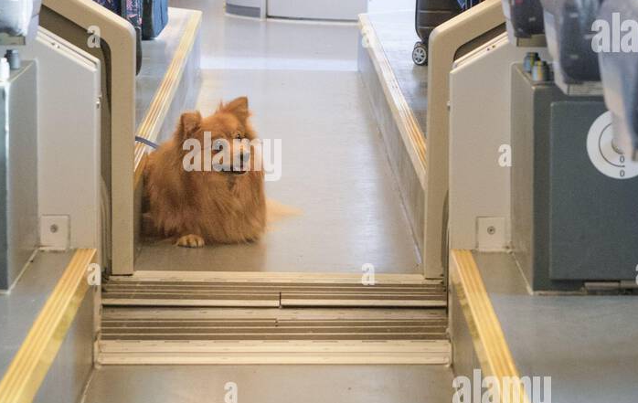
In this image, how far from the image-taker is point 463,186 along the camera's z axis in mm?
4063

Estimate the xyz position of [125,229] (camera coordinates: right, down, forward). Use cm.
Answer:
(-58, 8, 428)

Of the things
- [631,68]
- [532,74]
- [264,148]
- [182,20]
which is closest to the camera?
[631,68]

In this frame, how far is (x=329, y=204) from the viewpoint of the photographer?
5.49m

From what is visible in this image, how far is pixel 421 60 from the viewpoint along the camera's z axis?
7.50m

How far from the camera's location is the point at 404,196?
18.0 ft

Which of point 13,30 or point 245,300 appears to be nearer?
point 13,30

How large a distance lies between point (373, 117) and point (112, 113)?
10.6 feet

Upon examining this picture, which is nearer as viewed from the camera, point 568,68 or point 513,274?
point 568,68

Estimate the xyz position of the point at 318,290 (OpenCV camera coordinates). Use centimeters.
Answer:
(0, 26, 423)

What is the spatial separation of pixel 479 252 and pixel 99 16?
1.32 meters

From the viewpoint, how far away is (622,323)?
10.7 feet

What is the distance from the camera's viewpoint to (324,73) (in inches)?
348

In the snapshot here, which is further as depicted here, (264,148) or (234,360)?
(264,148)

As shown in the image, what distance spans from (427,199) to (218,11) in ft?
26.6

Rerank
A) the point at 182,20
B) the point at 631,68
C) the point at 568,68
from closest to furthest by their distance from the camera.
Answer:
the point at 631,68, the point at 568,68, the point at 182,20

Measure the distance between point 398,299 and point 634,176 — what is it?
968 millimetres

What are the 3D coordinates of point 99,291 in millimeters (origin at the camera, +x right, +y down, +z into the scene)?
(-618, 252, 4017)

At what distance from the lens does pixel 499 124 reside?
159 inches

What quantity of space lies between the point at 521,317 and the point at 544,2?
78cm

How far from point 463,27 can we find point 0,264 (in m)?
1.57

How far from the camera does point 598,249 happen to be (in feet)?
11.5

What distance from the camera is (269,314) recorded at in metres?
4.13
